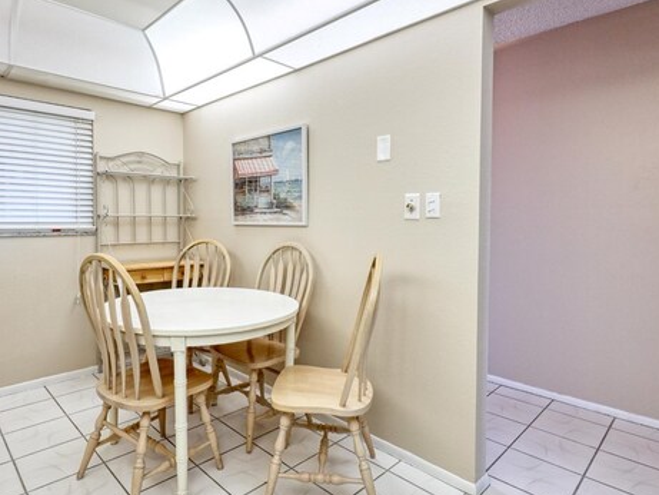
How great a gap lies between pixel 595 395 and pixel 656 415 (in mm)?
280

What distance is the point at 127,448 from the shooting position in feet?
6.42

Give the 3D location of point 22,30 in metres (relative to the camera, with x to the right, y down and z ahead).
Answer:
(-1.79, -1.26, 2.04)

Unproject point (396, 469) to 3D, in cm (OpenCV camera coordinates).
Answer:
(30, 105, 195)

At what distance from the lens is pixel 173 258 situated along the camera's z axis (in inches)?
131

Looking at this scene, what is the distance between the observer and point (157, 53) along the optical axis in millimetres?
2523

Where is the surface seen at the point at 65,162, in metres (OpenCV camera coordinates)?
(-1.96, -0.63, 2.67)

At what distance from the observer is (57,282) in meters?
2.65

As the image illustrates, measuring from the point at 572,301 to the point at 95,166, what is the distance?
3.46m

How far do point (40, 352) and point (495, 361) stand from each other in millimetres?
3295

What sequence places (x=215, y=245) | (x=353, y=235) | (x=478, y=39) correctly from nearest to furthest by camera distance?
(x=478, y=39) < (x=353, y=235) < (x=215, y=245)

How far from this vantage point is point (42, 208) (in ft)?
8.45

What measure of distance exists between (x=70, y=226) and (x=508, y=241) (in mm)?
3202

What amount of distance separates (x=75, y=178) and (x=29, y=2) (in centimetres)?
117

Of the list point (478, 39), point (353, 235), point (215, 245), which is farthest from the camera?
point (215, 245)

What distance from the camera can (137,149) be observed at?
306 cm

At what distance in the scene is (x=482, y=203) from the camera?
175 centimetres

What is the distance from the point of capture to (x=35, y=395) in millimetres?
2467

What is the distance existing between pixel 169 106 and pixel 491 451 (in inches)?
128

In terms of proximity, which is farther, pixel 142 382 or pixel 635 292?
pixel 635 292

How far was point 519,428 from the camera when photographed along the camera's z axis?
94.7 inches

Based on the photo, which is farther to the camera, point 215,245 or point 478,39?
point 215,245

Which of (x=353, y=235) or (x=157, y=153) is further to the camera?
(x=157, y=153)
